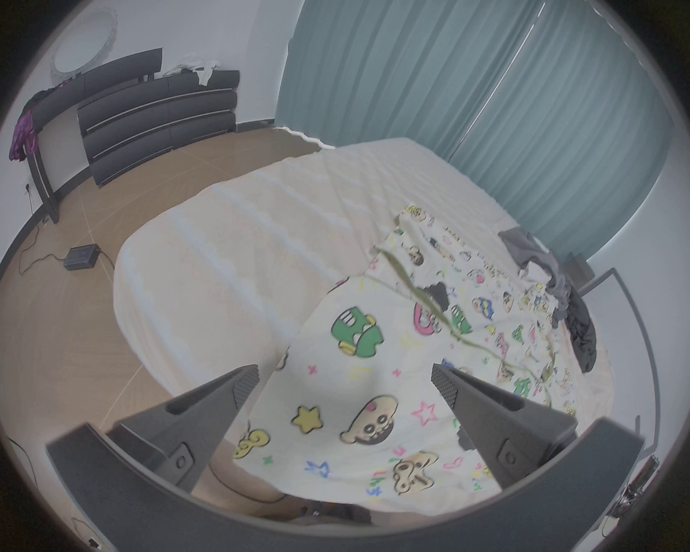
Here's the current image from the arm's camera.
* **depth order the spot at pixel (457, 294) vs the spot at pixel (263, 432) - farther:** The spot at pixel (457, 294).
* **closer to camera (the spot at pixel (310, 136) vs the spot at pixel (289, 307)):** The spot at pixel (289, 307).
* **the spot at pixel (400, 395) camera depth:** 14.3 cm.
